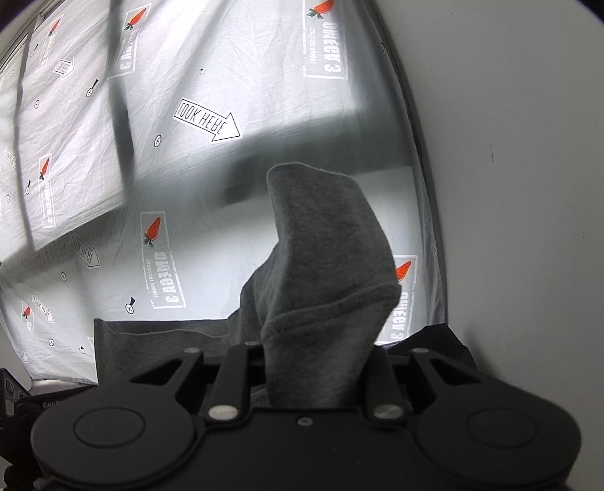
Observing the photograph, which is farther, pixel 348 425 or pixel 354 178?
pixel 354 178

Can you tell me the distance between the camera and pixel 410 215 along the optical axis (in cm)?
51.8

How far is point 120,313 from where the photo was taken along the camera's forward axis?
59.3 cm

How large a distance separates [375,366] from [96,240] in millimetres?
738

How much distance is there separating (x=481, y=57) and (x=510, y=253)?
215 mm

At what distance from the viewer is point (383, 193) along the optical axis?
507 mm

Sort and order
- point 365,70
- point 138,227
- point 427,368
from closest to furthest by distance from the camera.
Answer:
point 427,368 < point 365,70 < point 138,227

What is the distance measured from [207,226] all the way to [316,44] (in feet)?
1.385

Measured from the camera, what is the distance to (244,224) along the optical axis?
1.737ft

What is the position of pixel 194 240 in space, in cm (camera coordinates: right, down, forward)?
(-22.6, -4.4, 53.1)

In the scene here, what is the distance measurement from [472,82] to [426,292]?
42.9 cm

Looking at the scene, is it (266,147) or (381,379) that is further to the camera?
(266,147)

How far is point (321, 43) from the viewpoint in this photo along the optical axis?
1.389ft

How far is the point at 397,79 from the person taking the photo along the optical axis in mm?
414

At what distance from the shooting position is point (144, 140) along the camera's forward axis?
0.502m

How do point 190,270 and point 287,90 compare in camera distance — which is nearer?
point 287,90

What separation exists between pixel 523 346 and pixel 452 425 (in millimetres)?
290

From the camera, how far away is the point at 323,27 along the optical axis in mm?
411

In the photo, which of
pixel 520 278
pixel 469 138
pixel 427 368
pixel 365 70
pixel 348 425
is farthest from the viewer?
pixel 365 70

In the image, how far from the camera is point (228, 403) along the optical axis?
0.197 feet

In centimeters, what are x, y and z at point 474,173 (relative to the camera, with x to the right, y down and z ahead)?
(21.1, -11.2, 29.9)

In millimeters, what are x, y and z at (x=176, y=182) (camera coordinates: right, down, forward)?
(-256, -155, 494)

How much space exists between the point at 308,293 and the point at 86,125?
772 mm
